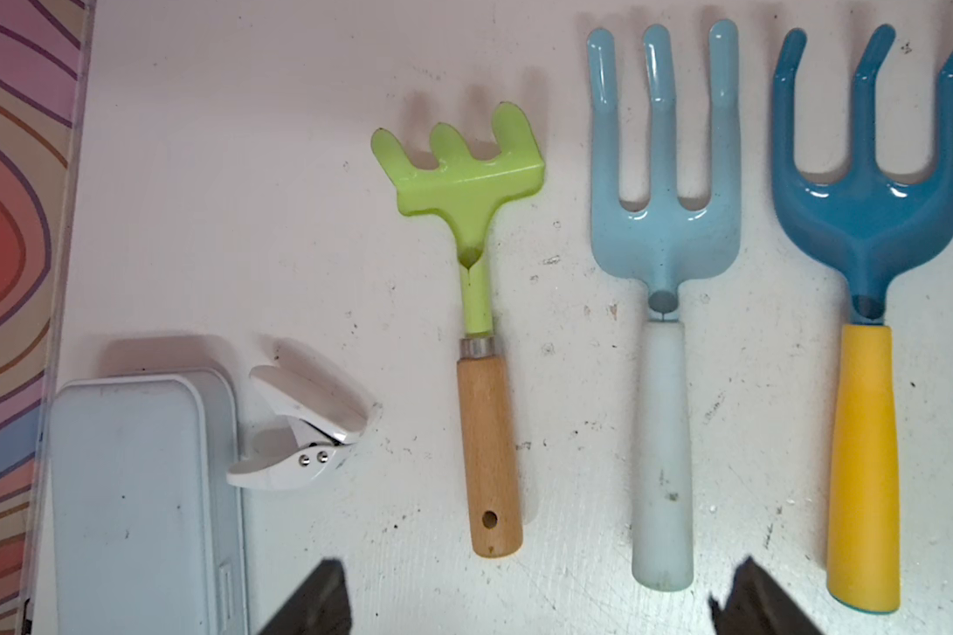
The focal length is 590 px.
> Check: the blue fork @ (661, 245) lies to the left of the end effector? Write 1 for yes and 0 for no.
0
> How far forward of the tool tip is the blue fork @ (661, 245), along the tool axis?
16.6 cm
